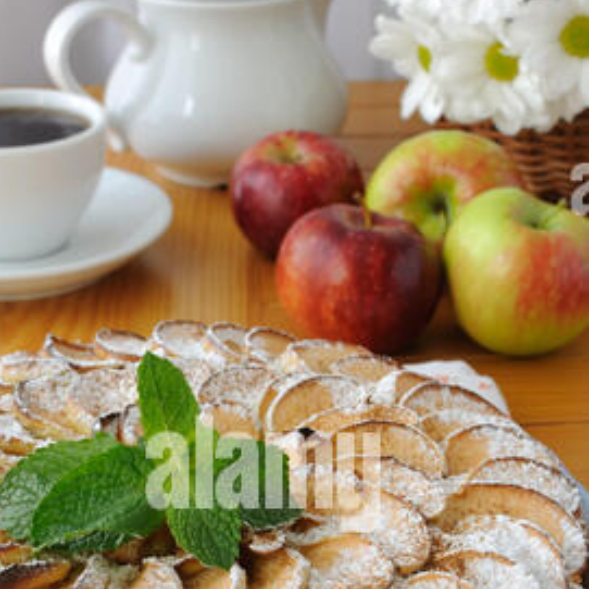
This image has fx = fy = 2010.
Input: Quick one: depth of the mint sprig seen at [124, 474]?
A) 30.4cm
B) 63.0cm
Output: B) 63.0cm
Input: The green apple seen at [437, 179] — depth?
A) 19.3cm
B) 42.2cm
C) 92.0cm
D) 200.8cm
Output: C) 92.0cm
Input: Where along the depth axis is the white flower seen at [487, 81], counting from the camera?
A) 90.8cm
B) 33.2cm
C) 54.9cm
Output: A) 90.8cm
Input: Which is the closer of the two, pixel [144, 133] or pixel [485, 264]?
A) pixel [485, 264]
B) pixel [144, 133]
Output: A) pixel [485, 264]
